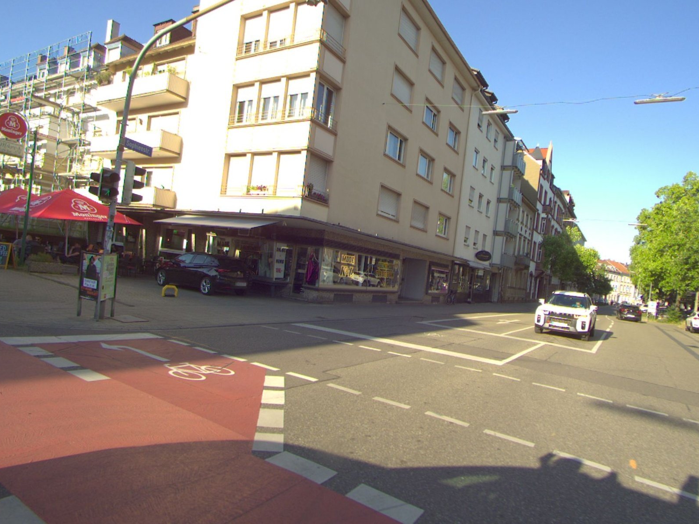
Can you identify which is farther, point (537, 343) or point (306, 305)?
point (306, 305)

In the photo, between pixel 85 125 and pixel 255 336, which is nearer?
pixel 255 336

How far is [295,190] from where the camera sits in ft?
52.8

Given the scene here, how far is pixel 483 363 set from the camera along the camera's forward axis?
27.7 ft

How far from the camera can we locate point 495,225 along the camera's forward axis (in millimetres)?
37042

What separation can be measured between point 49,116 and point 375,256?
75.0 ft

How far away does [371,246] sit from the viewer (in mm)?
20082

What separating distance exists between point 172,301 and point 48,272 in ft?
20.7

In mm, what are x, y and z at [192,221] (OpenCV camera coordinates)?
(-5974, -1480, 16833)

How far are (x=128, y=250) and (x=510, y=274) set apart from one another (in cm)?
3437

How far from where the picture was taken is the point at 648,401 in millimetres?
6955

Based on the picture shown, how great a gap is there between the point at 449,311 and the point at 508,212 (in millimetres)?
16022

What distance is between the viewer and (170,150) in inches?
876

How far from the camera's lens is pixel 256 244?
2123 cm

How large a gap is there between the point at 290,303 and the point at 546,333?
10.2 meters

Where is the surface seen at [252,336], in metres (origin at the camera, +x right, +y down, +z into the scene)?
(-2.01, 1.49, 9.04)

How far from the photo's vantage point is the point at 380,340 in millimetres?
10301

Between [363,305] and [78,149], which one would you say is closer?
[363,305]

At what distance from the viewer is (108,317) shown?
9030 millimetres

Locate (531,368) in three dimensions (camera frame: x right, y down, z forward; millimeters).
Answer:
(3740, 2099, 8629)

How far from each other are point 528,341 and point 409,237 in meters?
11.1

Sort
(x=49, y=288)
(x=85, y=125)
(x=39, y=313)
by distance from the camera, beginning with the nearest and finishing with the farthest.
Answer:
(x=39, y=313) → (x=49, y=288) → (x=85, y=125)

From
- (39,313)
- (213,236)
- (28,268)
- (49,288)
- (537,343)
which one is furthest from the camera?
(213,236)
